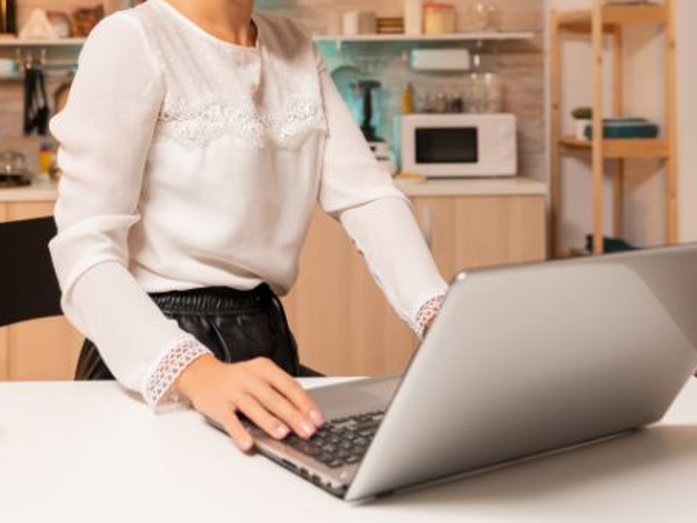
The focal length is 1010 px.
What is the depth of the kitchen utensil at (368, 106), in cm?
423.0
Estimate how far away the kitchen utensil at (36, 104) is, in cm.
427.3
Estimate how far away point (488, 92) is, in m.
4.277
